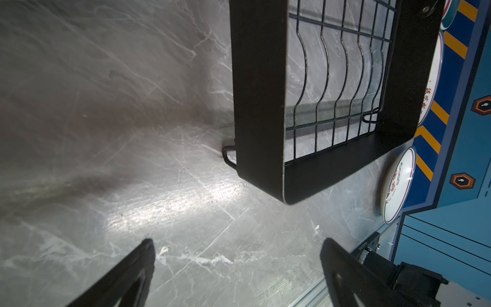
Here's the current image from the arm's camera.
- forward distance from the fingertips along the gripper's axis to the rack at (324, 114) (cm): 16.6
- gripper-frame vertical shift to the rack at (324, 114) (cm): 2.4 up
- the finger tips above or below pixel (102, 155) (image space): below
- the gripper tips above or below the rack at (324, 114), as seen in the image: below
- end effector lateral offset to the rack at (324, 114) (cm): 11.5 to the right
